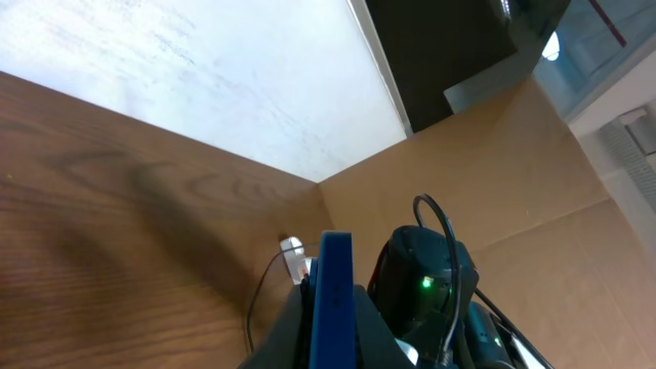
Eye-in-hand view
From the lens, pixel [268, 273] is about 25.8 inches away.
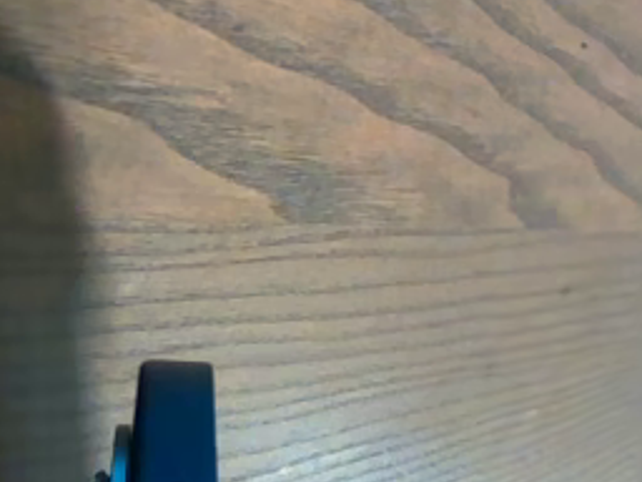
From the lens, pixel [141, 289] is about 4.5 inches away.
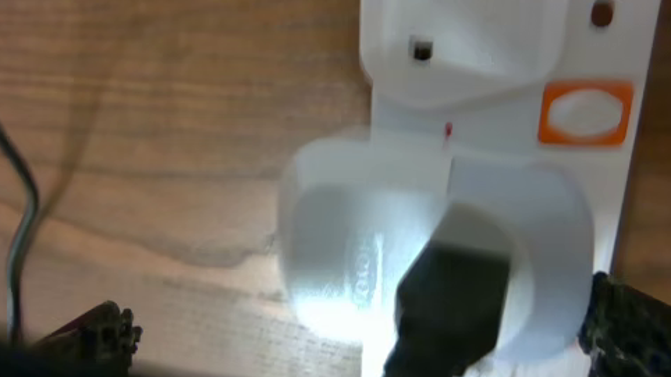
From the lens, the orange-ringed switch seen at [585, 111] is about 4.0 inches away.
